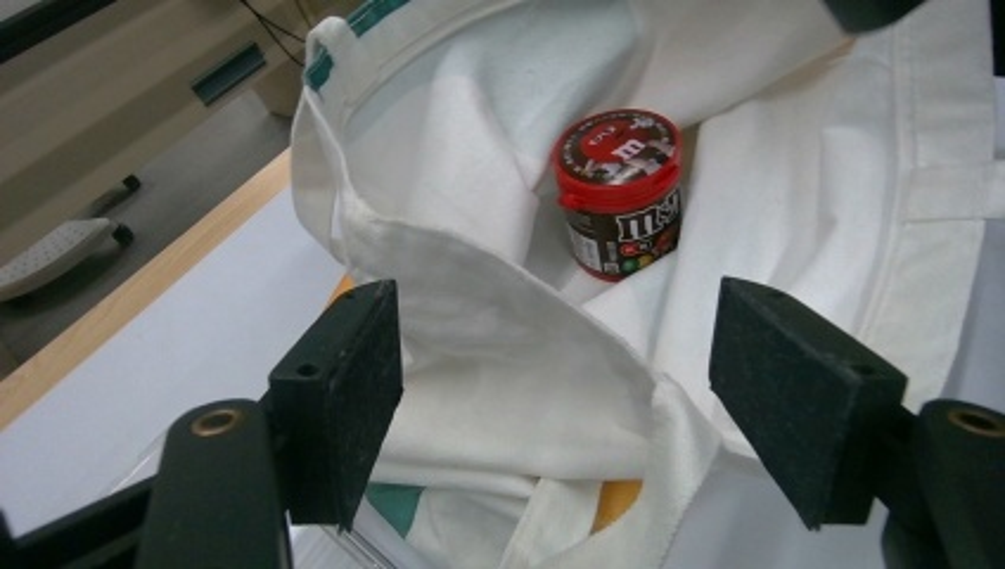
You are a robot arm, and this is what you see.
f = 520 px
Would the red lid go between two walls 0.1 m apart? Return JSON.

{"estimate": true}

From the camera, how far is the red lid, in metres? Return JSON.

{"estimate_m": 0.253}

